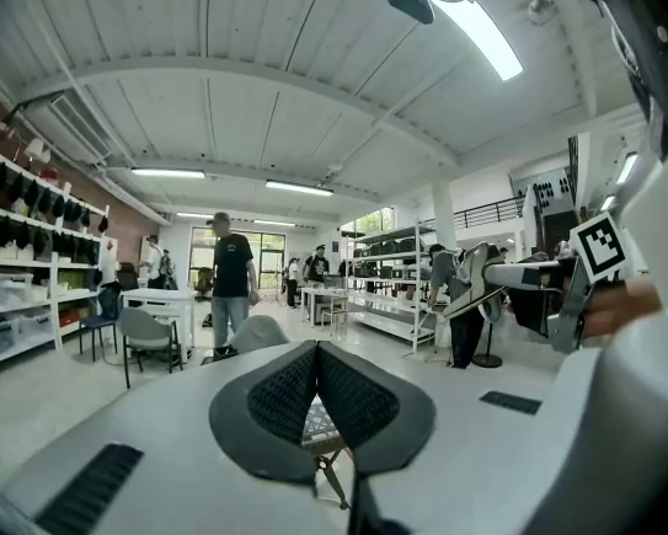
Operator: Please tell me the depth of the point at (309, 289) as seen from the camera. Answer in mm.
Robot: 3955 millimetres.
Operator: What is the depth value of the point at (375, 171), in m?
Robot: 3.075 metres.
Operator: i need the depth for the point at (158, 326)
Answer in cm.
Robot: 109.7 centimetres.
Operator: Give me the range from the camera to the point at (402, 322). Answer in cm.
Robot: 346.4 centimetres.
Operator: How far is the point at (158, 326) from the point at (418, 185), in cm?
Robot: 407.9 centimetres.
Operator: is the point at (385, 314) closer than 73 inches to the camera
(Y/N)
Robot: N.
